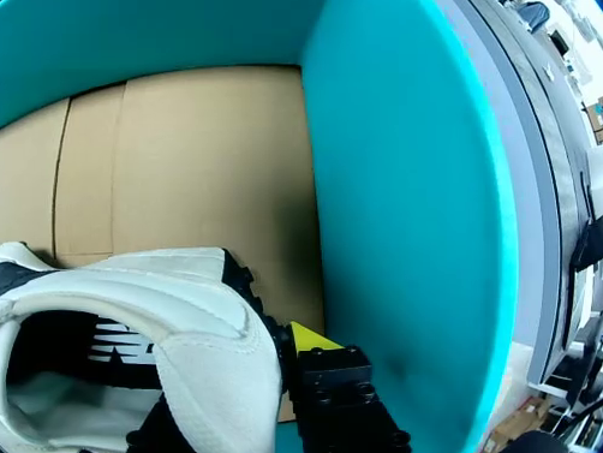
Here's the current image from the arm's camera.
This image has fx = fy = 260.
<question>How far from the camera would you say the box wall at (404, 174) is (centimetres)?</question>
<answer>Roughly 8 cm.</answer>
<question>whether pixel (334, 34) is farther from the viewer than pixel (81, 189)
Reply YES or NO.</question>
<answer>NO.</answer>
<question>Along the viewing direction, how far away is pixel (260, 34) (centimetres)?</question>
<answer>Roughly 14 cm.</answer>
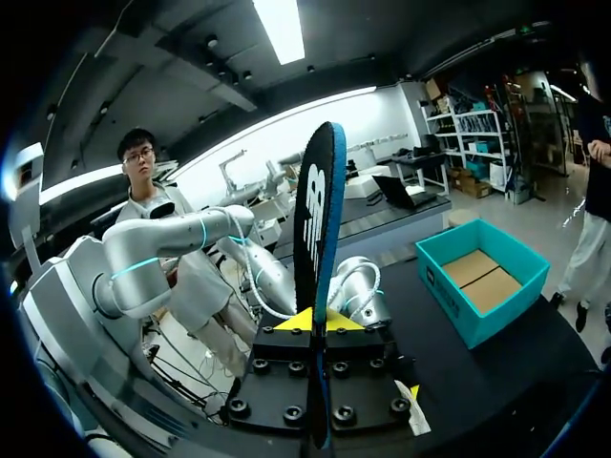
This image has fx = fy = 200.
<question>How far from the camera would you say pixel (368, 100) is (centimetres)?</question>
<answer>Roughly 385 cm.</answer>
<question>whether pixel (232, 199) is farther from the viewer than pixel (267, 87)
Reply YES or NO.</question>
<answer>NO.</answer>
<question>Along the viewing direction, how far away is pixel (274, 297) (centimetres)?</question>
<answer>Roughly 54 cm.</answer>
